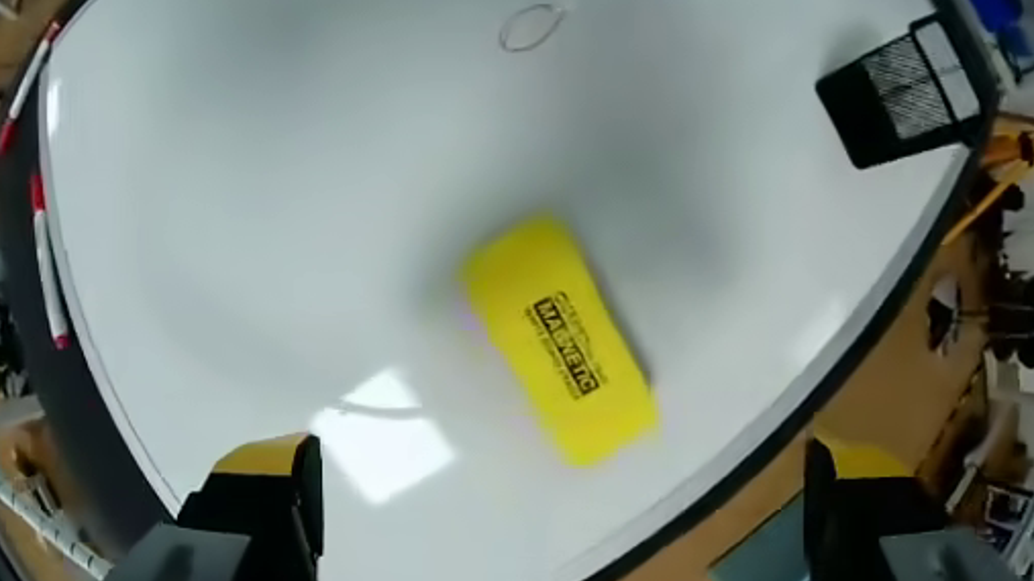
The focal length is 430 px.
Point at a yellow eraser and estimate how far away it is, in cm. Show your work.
Position in the image: (533, 290)
Edges: (512, 368), (609, 316)
Apparent size = √((609 - 512)² + (368 - 316)²) = 110 px
Physical size ≈ 4.6 cm
Distance = focal length × physical size / apparent size = 430 × 4.6 / 110 = 18.0 cm
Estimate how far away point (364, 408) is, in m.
0.184
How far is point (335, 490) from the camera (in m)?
0.176
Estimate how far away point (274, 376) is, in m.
0.174
